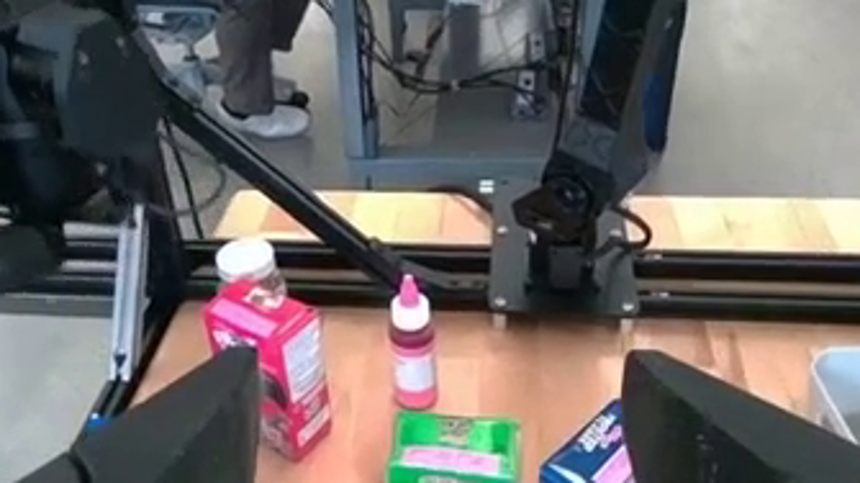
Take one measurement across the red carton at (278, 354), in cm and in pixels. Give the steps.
Real size ~ 13.3 cm
Opposite edges: (238, 282), (323, 435)
Apparent size = sqrt((323 - 238)**2 + (435 - 282)**2) = 175 px
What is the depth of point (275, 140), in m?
2.609
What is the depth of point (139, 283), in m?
0.723
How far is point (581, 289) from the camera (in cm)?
72.0
